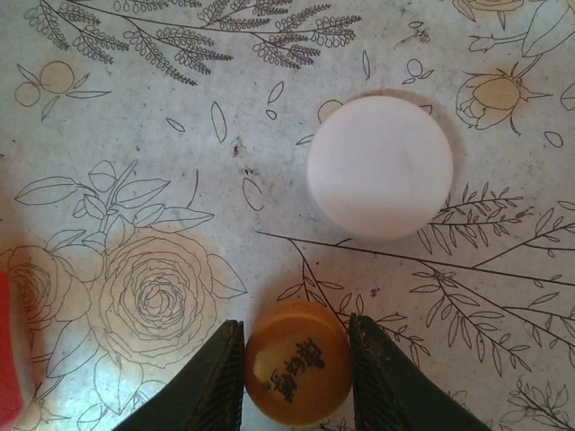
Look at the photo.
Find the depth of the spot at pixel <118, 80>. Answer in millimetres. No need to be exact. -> 110
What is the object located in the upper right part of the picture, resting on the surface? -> It is a smooth, round, white object resembling a cap or lid.
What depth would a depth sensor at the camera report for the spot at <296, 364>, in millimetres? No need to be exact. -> 87
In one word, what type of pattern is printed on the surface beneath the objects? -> Floral
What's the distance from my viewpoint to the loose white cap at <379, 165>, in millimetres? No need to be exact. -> 93
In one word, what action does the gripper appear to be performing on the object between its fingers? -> Grasping
